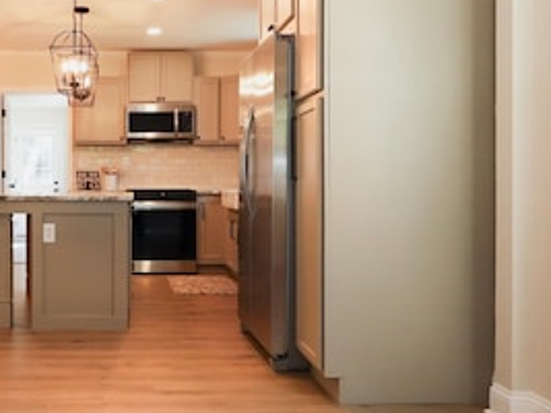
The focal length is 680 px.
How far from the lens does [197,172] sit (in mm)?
7974

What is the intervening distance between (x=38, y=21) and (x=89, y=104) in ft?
3.69

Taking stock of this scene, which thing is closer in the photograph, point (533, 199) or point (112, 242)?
point (533, 199)

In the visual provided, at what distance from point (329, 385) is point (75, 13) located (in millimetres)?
4009

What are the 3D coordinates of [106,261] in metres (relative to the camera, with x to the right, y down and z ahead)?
(-1.15, 0.37, 4.51)

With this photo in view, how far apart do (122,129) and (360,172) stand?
4863mm

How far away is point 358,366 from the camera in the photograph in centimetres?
322

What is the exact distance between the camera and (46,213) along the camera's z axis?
4431 mm

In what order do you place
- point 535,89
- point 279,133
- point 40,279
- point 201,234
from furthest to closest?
point 201,234
point 40,279
point 279,133
point 535,89

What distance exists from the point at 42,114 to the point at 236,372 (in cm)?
553

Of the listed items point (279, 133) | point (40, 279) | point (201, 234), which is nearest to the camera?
point (279, 133)

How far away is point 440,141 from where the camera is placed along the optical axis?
10.5 ft

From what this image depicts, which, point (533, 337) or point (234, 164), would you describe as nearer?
point (533, 337)

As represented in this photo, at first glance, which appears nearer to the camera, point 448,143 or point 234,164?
point 448,143

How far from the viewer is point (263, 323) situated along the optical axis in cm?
389

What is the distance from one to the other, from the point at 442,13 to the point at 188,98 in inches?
189

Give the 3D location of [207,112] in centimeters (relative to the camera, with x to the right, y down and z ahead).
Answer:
(-79, -107, 768)

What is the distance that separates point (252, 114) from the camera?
4.13 m

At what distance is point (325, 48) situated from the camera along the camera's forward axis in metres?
3.09

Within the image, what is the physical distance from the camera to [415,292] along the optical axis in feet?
10.6

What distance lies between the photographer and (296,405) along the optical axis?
3.19 m

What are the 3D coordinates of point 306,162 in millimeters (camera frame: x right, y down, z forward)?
(138, -222, 3411)

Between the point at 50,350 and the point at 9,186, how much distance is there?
4481 mm
